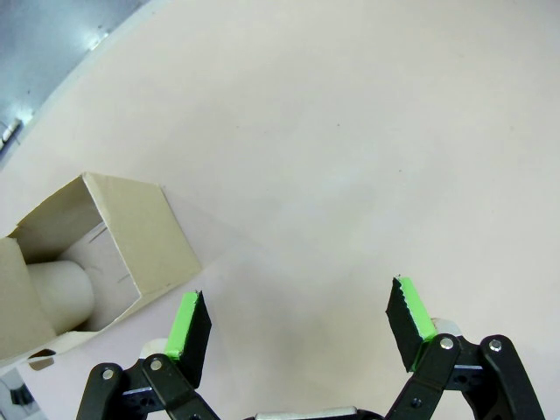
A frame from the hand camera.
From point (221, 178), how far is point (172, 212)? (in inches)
2.0 in.
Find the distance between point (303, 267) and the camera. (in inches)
9.3 in.
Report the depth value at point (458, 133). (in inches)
8.9 in.
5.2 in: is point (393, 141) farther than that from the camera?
Yes.
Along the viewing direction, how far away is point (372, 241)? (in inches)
9.1 in.
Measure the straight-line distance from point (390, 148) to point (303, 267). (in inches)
4.5 in.
